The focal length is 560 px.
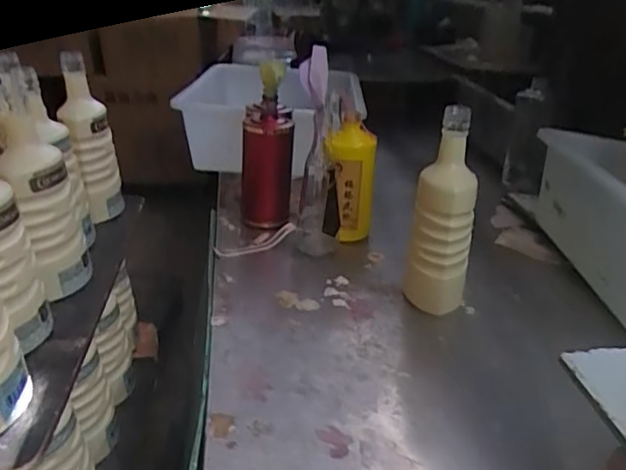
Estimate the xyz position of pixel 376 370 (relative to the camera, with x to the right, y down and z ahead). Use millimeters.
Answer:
(68, 147, 610)

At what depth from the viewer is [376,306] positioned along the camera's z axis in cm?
71.7

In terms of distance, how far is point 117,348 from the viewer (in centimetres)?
81.8

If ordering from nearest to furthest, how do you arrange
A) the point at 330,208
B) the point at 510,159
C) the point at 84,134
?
the point at 84,134 → the point at 330,208 → the point at 510,159

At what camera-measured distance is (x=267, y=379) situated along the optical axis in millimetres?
583

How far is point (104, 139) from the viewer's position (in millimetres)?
742

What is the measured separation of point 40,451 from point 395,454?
307mm

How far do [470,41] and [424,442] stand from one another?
79.2cm

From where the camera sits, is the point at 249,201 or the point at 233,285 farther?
the point at 249,201

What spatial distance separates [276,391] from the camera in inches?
22.52

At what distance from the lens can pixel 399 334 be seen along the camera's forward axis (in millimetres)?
674

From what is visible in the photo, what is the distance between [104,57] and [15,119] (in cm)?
122.7

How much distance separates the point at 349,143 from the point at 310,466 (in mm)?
409

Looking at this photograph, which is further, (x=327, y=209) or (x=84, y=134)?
(x=327, y=209)

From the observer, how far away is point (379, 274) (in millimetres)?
787

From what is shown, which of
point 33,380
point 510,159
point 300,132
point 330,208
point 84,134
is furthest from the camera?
point 510,159

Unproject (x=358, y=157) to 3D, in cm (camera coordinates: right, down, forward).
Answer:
(6.2, -10.5, 76.3)

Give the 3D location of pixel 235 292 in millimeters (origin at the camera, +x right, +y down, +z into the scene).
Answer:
(-100, 73, 723)

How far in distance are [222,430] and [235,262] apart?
11.78 inches

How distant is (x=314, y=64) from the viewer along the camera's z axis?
0.57 m

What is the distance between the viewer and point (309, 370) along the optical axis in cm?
59.6

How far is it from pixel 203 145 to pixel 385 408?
561mm
